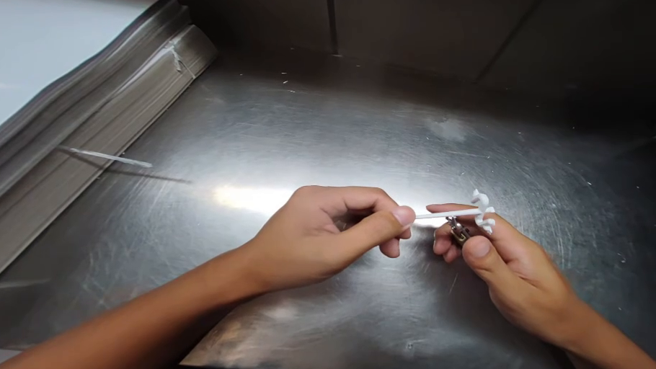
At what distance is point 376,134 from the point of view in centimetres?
31.4

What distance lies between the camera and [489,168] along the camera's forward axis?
0.920 feet

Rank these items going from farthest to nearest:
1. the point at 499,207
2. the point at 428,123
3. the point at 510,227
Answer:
the point at 428,123
the point at 499,207
the point at 510,227

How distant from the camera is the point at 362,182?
28.7cm

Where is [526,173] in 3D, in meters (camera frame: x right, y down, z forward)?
(0.285, -0.020, 0.274)

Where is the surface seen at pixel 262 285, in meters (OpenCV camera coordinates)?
(-0.038, 0.083, 0.165)

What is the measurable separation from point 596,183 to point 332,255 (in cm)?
41.1

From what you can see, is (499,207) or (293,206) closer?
(293,206)

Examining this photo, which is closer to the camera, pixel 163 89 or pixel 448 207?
pixel 448 207

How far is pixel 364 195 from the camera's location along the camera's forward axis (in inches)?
6.19

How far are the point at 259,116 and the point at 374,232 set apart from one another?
286 millimetres

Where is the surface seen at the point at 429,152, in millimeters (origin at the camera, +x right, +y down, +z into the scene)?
(141, -60, 297)

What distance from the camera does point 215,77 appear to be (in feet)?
1.251

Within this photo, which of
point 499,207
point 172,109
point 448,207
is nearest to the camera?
point 448,207

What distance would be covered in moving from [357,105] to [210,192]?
0.803 ft

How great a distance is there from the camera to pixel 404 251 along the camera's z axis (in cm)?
25.3

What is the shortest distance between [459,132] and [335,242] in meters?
0.295

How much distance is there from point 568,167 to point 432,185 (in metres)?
0.229

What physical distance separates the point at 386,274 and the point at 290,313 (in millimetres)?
100

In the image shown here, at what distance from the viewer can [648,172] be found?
0.834ft

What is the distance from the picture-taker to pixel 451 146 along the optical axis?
0.298m

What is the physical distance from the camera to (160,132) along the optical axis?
34.6 centimetres

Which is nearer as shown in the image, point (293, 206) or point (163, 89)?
point (293, 206)
